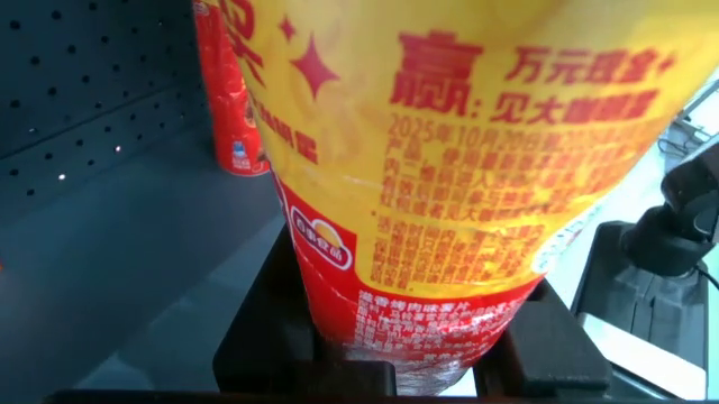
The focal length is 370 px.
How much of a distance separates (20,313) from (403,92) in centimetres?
33.6

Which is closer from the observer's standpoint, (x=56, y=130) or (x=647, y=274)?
(x=56, y=130)

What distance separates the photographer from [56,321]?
257 mm

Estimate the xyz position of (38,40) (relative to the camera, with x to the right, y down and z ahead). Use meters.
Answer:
(-0.223, -0.118, 0.254)

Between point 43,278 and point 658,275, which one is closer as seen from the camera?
point 43,278

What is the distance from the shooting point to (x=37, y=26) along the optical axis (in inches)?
9.80

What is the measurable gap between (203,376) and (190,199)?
6.44 inches

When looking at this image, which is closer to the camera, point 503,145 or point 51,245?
point 503,145

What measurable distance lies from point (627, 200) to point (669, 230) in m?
0.204

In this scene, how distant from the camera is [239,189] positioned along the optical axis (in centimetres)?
36.9

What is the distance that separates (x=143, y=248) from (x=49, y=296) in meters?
0.067

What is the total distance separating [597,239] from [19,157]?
2.286ft

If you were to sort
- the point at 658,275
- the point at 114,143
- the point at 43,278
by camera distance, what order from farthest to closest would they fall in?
the point at 658,275 → the point at 114,143 → the point at 43,278

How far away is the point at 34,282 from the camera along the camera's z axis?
0.885 ft

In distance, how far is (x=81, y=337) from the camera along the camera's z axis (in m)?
0.254

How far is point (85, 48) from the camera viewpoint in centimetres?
28.1

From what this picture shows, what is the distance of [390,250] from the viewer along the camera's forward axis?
5.0 centimetres

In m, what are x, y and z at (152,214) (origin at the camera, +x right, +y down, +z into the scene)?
(-0.185, 0.004, 0.328)

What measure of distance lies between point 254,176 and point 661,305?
1.783 ft

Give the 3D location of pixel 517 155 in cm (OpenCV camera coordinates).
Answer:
(1.6, -0.6, 3.8)

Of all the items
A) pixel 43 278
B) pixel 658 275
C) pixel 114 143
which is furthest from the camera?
pixel 658 275

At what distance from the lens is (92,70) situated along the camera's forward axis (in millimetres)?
293

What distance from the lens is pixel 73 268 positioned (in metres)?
0.283
